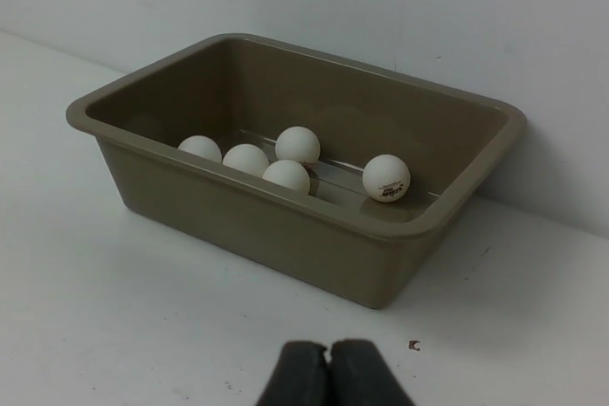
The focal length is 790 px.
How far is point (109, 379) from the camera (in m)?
0.502
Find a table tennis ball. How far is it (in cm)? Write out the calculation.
Position in the image: (384, 170)
Opposite edges: (375, 157), (396, 199)
Size in pixels = √((396 − 375)² + (199 − 157)²) = 47 px
Physical size ≈ 4.0 cm
Depth = focal length × physical size / size in pixels = 790 × 4.0 / 47 = 67.2 cm
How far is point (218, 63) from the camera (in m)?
0.755
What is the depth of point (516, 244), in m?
0.642
